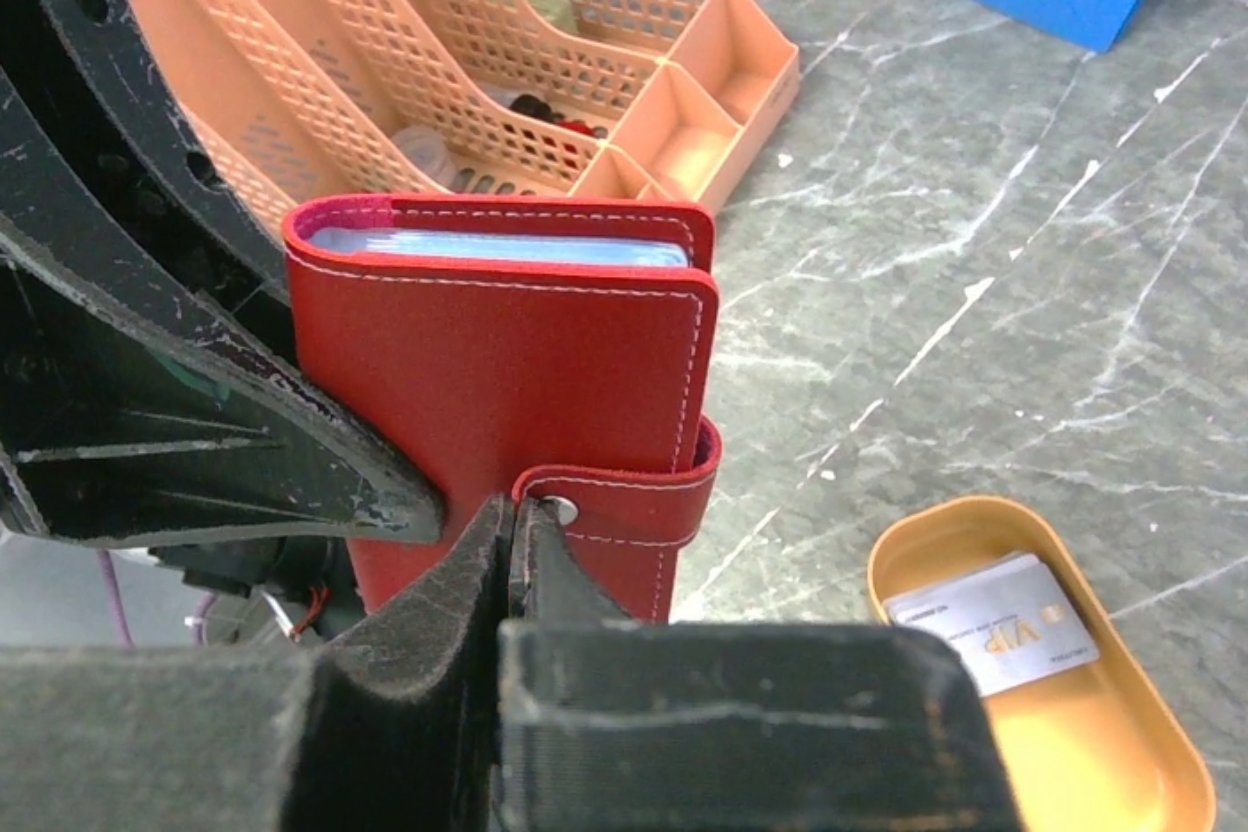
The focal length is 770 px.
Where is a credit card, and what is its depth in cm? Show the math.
Position in the image: (1000, 612)
Edge pixels: (972, 573), (1012, 686)
Apparent span = sqrt((1012 - 972)**2 + (686 - 573)**2) = 120 px
Physical span ~ 6.2 cm
Distance from the camera = focal length * physical span / apparent span = 770 * 6.2 / 120 = 39.8 cm
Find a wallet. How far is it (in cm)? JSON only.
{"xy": [518, 365], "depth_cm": 13.3}
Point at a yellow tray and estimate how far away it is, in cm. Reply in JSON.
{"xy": [1099, 754], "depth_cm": 40.1}
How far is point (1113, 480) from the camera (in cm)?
45.1
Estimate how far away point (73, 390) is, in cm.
14.7
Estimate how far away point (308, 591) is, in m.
0.570
